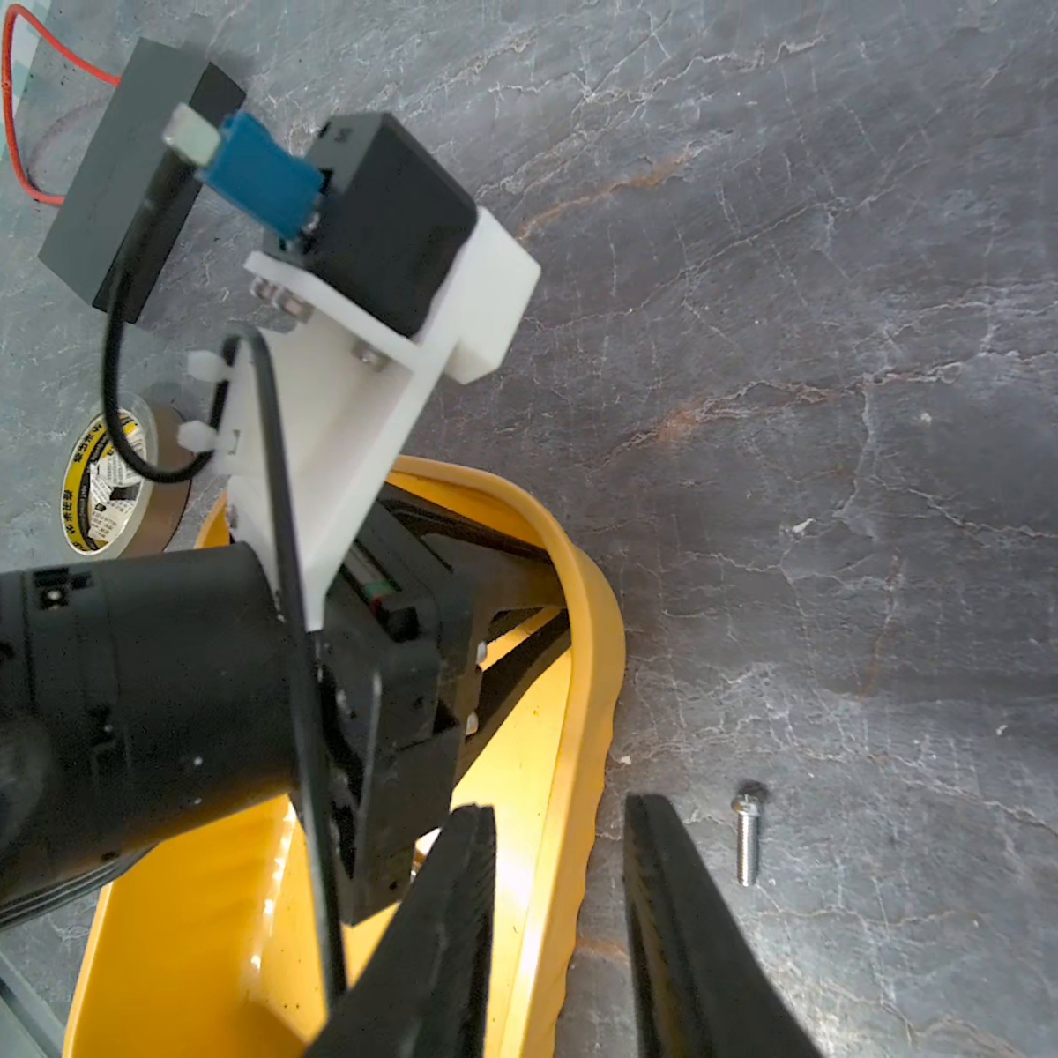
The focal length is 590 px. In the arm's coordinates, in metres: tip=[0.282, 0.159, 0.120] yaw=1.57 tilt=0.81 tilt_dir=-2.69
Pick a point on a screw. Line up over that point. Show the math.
Screw: at (745, 802)
Spot straight below the gripper: (706, 761)
Error right in the picture ≈ 0.012 m
Error up in the picture ≈ -0.010 m
Picture right, in the arm's axes = (cos(yaw), sin(yaw)) = (cos(1.57), sin(1.57)) = (0.001, 1.000)
Picture up, in the arm's axes = (-sin(yaw), cos(yaw)) = (-1.000, 0.001)
Move = error right * picture right + error up * picture up = 0.012 * (0.001, 1.000) + (-0.010) * (-1.000, 0.001) = (0.010, 0.012) m
Target = tip + move = (0.282, 0.159) + (0.010, 0.012) = (0.292, 0.171) m
Distance to move = sqrt(0.010^2 + 0.012^2) = 0.016 m
Lined up before moving (within 0.02 m)? 0.016 < 0.02, so yes
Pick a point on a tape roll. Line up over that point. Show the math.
Tape roll: at (122, 512)
Spot straight below the gripper: (706, 761)
Error right in the picture ≈ -0.319 m
Error up in the picture ≈ 0.106 m
Picture right, in the arm's axes = (cos(yaw), sin(yaw)) = (cos(1.57), sin(1.57)) = (0.001, 1.000)
Picture up, in the arm's axes = (-sin(yaw), cos(yaw)) = (-1.000, 0.001)
Move = error right * picture right + error up * picture up = -0.319 * (0.001, 1.000) + 0.106 * (-1.000, 0.001) = (-0.106, -0.319) m
Target = tip + move = (0.282, 0.159) + (-0.106, -0.319) = (0.176, -0.160) m
Distance to move = sqrt((-0.106)^2 + (-0.319)^2) = 0.336 m
Lined up before moving (within 0.02 m)? 0.336 >= 0.02, so no
